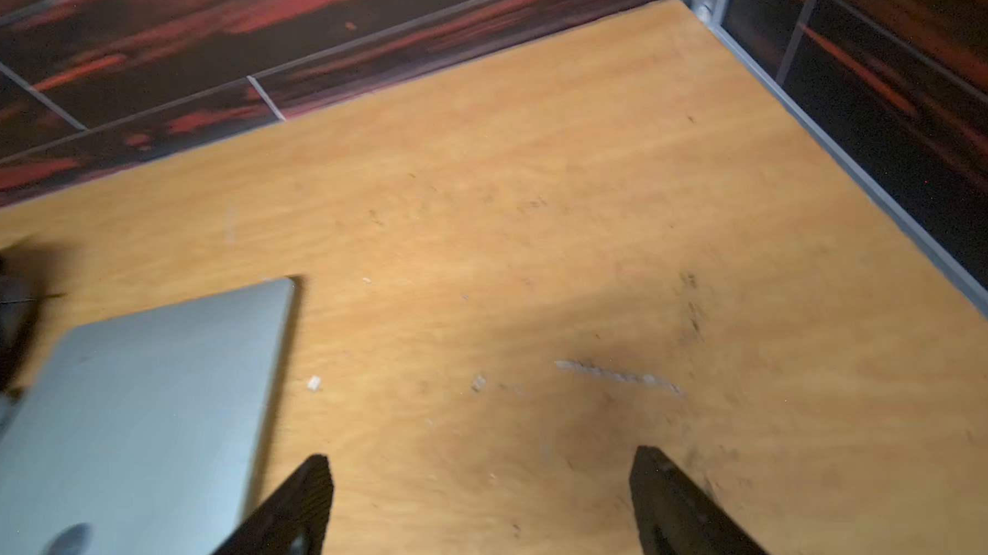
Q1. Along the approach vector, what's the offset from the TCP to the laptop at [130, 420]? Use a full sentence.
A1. The forward distance from the fingertips along the gripper's axis to the laptop at [130, 420] is 4.7 inches.

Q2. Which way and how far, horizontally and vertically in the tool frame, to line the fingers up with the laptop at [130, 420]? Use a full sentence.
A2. Aligning the claw with the laptop at [130, 420] in the tool frame takes 9.3 inches to the left and 4.6 inches down.

